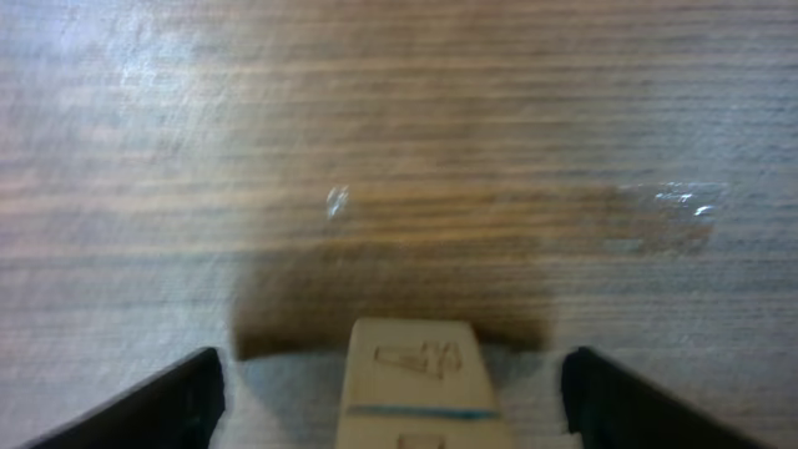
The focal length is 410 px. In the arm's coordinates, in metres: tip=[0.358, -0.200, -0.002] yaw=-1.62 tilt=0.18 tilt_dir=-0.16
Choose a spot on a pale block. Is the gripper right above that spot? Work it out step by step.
Pale block: pixel (410, 369)
Spot straight below the gripper: (396, 347)
Gap right in the image ≈ 0.003 m
Gap up in the image ≈ 0.007 m, after correcting for the viewing angle (in raw pixels, the point is below the landing spot)
Image right, in the arm's axes = (cos(yaw), sin(yaw)) = (cos(-1.62), sin(-1.62)) = (-0.049, -0.999)
Image up, in the arm's axes = (-sin(yaw), cos(yaw)) = (0.999, -0.049)
Move = gap right × image right + gap up × image up = 0.003 × (-0.049, -0.999) + 0.007 × (0.999, -0.049) = (0.007, -0.003) m
New position = tip + move = (0.358, -0.200) + (0.007, -0.003) = (0.365, -0.203) m
Distance to move = √(0.007² + (-0.003)²) = 0.008 m
Lined up (within 0.02 m)? 0.008 < 0.02, so yes
